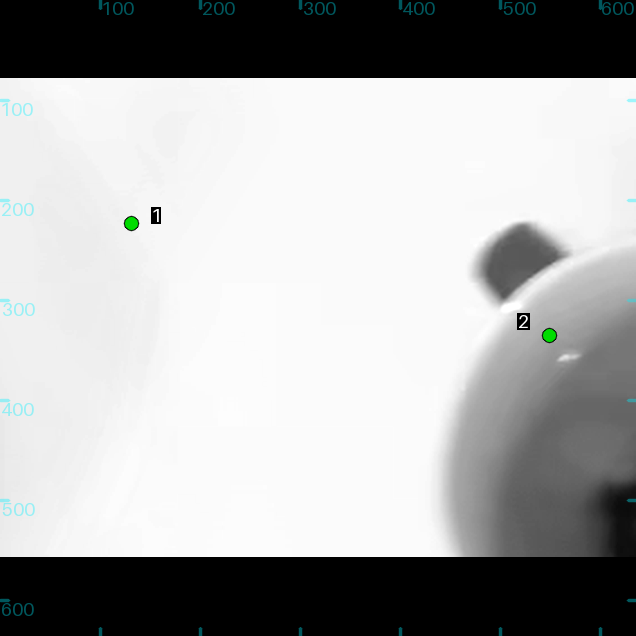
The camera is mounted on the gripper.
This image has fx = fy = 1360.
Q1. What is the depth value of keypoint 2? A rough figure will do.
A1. Depth: 0.26 m.

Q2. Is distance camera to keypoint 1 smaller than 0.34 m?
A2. no

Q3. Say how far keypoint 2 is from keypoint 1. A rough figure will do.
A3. Estimated: 0.23 m.

